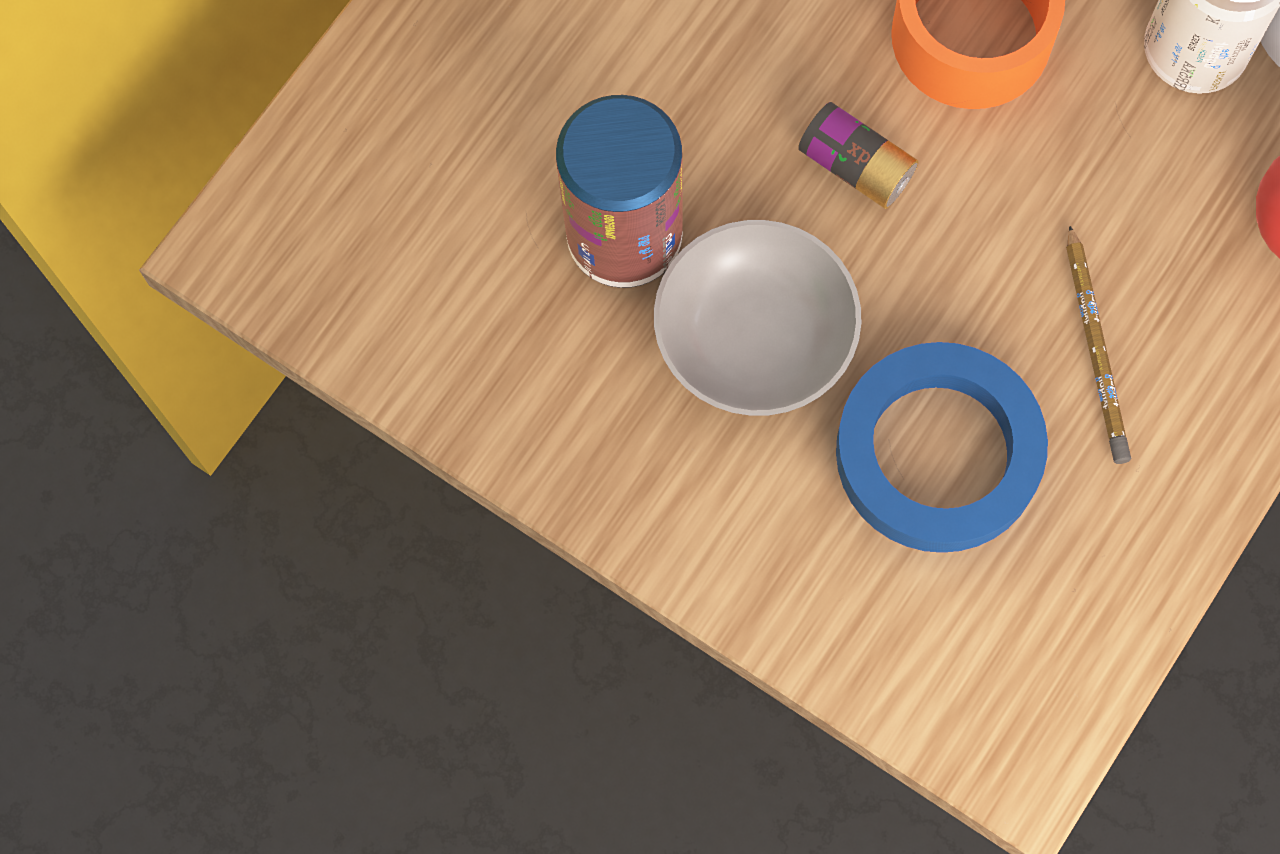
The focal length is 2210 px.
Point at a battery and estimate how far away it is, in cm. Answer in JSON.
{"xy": [858, 155], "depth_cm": 124.2}
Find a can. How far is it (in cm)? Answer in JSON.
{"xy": [621, 189], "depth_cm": 114.1}
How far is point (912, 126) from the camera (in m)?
1.28
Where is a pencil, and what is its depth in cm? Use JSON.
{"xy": [1097, 350], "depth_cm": 123.0}
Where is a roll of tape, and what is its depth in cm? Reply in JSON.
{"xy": [966, 379], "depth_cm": 121.1}
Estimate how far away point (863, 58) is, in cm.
129.3
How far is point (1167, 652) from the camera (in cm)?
119.0
